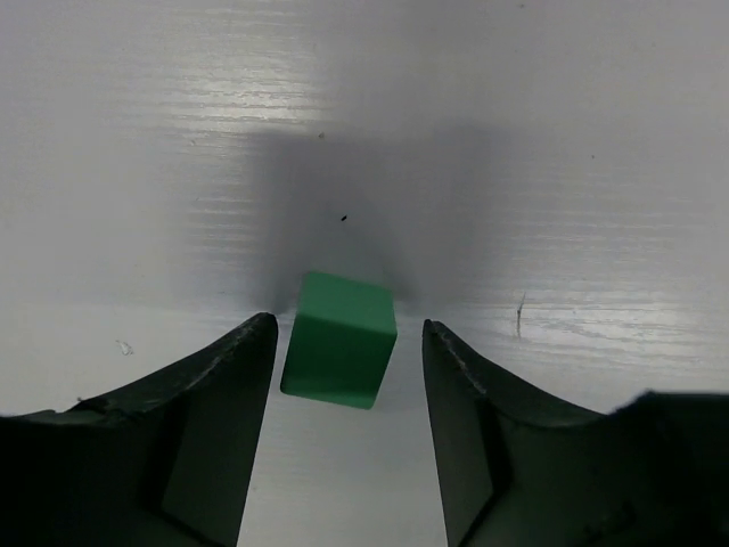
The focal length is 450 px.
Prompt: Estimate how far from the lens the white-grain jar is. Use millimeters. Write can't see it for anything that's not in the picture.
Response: can't see it

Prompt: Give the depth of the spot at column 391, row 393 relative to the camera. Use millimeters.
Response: The depth is 173 mm.

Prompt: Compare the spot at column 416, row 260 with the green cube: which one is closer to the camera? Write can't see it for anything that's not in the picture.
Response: the green cube

